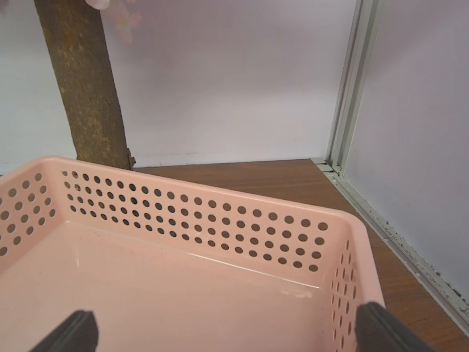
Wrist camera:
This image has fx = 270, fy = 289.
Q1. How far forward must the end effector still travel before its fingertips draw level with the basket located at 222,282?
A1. 124 millimeters

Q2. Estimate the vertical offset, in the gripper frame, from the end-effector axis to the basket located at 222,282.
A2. 120 millimeters down

